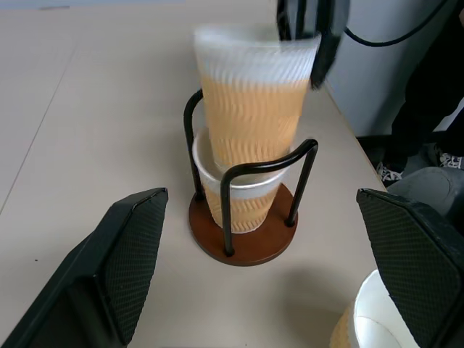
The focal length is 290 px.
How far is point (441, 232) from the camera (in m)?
0.068
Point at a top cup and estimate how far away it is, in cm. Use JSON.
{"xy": [255, 75], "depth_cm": 13.9}
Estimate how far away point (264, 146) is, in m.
0.173
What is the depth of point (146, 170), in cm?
31.2
